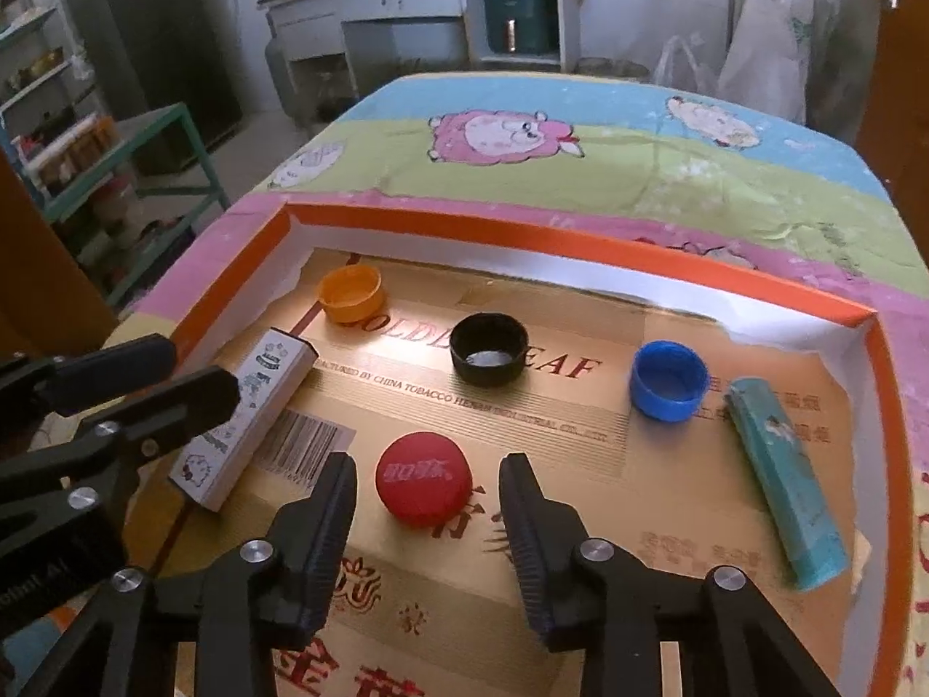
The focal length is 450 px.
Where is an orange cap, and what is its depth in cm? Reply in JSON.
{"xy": [349, 292], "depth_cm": 20.6}
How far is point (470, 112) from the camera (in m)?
0.35
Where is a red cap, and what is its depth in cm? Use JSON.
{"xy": [422, 479], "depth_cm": 13.2}
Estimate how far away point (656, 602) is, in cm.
6.5
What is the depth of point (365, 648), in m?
0.12
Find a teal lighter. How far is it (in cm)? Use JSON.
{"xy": [786, 479], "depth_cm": 10.8}
